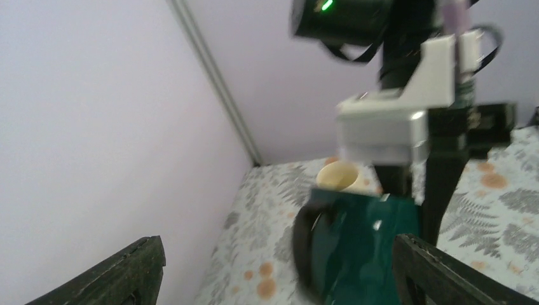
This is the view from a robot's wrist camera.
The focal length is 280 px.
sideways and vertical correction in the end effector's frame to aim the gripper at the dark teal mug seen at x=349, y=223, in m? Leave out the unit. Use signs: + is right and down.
[0.050, 0.051]

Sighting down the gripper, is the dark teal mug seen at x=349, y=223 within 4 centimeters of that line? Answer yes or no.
no

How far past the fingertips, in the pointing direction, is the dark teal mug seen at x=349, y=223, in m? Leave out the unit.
0.076

